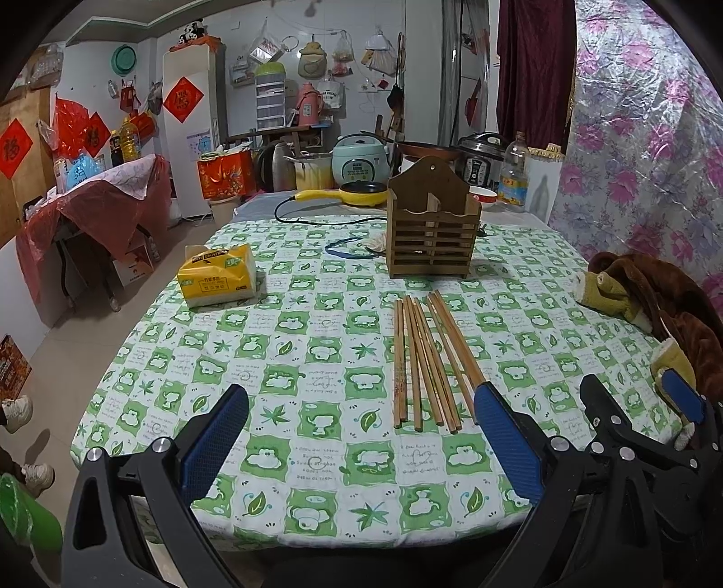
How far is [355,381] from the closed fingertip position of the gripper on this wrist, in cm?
17.5

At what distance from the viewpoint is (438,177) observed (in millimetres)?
416

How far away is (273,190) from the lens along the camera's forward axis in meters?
1.046

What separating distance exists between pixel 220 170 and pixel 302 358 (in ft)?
6.308

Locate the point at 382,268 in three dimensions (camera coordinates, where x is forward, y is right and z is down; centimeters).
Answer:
(48.4, 3.3, -7.0)

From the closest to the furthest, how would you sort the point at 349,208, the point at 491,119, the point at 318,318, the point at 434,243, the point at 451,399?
the point at 451,399 < the point at 318,318 < the point at 434,243 < the point at 349,208 < the point at 491,119

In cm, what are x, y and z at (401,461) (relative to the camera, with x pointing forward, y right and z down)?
(22.3, 3.5, 13.8)

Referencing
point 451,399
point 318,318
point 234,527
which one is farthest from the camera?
point 318,318

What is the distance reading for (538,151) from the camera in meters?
0.793

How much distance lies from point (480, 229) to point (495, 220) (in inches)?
6.53

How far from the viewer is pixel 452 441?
9.35 inches

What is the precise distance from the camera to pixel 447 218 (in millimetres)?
401

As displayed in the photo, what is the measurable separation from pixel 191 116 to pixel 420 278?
2.488m

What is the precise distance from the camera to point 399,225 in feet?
1.349

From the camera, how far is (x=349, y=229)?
24.08 inches

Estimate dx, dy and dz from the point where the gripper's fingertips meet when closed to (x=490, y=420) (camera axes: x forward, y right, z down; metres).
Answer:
(-0.033, 0.052, 0.011)

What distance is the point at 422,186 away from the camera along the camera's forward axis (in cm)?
42.3

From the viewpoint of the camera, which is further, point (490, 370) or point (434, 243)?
point (434, 243)

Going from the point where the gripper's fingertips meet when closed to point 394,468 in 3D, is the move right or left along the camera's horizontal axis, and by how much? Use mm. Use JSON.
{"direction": "right", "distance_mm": 28}

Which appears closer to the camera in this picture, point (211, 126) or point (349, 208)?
point (349, 208)

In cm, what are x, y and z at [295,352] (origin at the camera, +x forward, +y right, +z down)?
(32.9, -8.2, 5.3)

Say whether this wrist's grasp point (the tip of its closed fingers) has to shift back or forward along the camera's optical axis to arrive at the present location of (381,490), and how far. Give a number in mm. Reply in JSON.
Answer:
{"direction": "forward", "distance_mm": 69}

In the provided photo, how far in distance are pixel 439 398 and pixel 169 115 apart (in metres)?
2.818

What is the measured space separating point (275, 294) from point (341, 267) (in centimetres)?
12.4

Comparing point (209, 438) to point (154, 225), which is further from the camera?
point (154, 225)

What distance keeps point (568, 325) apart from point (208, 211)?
8.871 feet

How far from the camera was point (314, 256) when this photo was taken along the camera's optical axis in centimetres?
51.0
